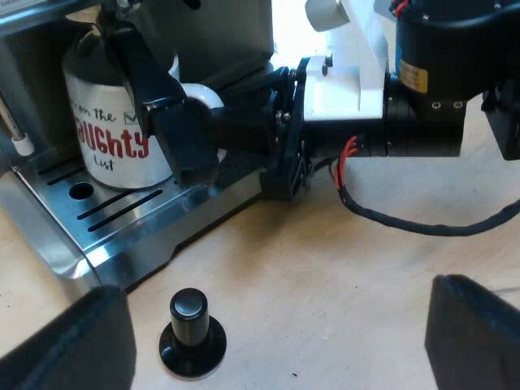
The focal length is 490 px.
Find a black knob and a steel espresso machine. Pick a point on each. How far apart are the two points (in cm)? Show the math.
Black knob: at (191, 332), depth ≈ 33.0 cm
Steel espresso machine: at (224, 32), depth ≈ 47.9 cm
Difference across the image ≈ 25.4 cm
Depth difference = 47.9 − 33.0 = 14.9 cm
Straight-line distance = √(difference across the image² + depth difference²) = √(25.4² + 14.9²) = 29.4 cm
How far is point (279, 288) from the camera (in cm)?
41.2
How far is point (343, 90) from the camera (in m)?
0.316
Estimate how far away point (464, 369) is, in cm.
10.2
